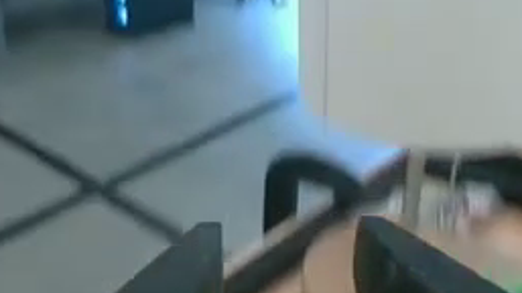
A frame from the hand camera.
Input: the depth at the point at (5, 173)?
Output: 2.34 metres.
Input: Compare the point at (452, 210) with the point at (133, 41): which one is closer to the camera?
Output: The point at (452, 210).
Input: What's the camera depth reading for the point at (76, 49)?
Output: 3.50 metres.
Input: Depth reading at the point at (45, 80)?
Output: 3.13 metres.
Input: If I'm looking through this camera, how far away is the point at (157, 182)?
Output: 2.30 metres.
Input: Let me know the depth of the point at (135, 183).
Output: 2.29 metres.
